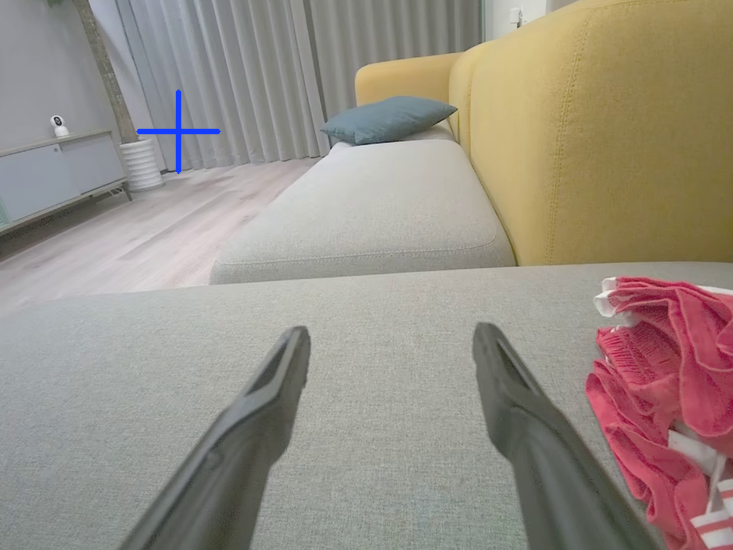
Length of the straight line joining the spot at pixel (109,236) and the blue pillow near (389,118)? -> Approx. 1.66 meters.
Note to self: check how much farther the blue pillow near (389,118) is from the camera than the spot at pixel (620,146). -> Approx. 1.21 meters.
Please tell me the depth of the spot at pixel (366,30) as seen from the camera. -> Approx. 3.45 meters.
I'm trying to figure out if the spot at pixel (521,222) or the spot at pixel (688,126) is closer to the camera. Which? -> The spot at pixel (688,126).
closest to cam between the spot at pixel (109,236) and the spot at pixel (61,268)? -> The spot at pixel (61,268).
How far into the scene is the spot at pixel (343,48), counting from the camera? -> Approx. 3.53 meters.
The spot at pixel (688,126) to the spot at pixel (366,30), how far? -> Approx. 3.49 meters.
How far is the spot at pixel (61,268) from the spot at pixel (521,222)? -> Approx. 2.05 meters.
